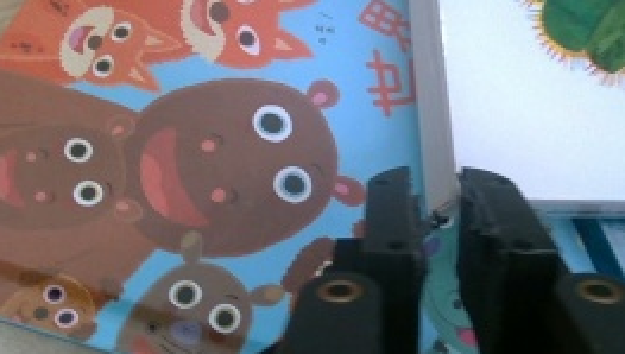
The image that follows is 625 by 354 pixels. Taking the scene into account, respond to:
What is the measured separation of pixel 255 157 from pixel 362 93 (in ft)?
0.107

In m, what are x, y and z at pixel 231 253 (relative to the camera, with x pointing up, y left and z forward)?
(-0.017, 0.017, 0.116)

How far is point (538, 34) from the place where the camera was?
4.29 inches

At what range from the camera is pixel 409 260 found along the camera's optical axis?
7.1cm

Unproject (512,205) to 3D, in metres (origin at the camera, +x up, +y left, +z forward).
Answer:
(-0.005, -0.032, 0.079)

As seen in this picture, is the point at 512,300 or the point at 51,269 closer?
the point at 512,300

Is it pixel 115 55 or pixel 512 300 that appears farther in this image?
pixel 115 55

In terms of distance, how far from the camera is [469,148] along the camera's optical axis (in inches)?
3.77

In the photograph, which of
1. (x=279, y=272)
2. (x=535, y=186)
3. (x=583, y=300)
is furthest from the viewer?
(x=279, y=272)

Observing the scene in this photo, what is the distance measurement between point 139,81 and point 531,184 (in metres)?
0.089

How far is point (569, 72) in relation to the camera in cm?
10.7

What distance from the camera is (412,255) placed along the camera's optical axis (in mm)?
71

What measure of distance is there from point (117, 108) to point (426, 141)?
6.9cm

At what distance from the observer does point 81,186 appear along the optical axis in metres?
0.116

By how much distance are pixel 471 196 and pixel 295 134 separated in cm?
5.4

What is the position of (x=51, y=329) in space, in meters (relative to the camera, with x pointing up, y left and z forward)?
(-0.030, 0.050, 0.106)

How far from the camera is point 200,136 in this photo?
0.123 meters

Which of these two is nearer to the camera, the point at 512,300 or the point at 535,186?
the point at 512,300

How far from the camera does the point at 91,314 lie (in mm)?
108

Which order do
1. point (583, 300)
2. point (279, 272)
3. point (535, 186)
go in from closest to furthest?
point (583, 300), point (535, 186), point (279, 272)

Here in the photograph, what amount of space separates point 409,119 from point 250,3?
50 millimetres

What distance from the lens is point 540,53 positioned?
10.7 cm

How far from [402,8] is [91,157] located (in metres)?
0.088
